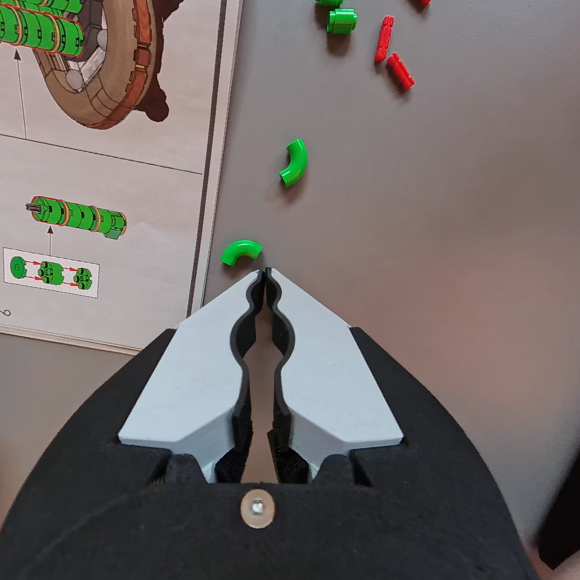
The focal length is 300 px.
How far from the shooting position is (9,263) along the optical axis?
0.144 meters

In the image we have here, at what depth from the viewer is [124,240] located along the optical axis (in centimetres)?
14.7

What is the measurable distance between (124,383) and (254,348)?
0.313ft

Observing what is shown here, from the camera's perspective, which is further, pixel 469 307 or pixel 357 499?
pixel 469 307

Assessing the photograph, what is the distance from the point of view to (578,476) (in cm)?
19.8

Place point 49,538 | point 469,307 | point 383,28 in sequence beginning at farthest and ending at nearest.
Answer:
point 469,307
point 383,28
point 49,538

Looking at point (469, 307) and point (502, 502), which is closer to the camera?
point (502, 502)

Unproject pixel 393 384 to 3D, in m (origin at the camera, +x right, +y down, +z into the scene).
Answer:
(0.026, 0.024, 0.078)

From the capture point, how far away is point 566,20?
0.145 metres

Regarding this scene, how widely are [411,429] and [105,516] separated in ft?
0.201

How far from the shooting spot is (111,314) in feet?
0.505

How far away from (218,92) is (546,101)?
15.1 centimetres

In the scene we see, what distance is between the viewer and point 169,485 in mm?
51

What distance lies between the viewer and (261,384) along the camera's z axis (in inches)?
6.75

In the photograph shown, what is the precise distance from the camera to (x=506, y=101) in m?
0.150

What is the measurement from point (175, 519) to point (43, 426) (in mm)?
180

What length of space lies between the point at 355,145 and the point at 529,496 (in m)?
0.245

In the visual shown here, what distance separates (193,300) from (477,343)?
0.526ft

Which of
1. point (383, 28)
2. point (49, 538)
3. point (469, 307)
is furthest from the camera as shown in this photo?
point (469, 307)

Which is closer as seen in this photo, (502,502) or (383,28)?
(502,502)

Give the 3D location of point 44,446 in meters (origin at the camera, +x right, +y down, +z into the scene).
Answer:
(-0.150, 0.095, 0.167)

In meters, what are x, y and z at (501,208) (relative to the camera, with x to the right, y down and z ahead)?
(0.105, -0.040, 0.161)

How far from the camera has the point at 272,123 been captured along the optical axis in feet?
0.469
